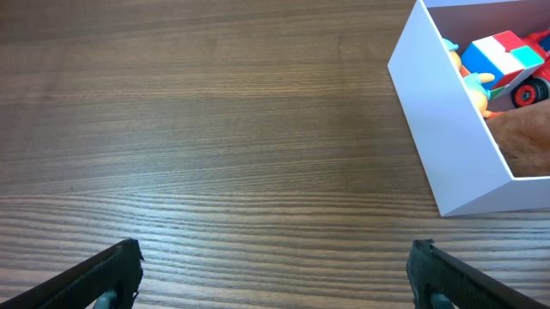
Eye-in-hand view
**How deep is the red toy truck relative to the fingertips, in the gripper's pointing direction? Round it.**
Approximately 22 centimeters.

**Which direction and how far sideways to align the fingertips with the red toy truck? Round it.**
27 centimeters right, roughly.

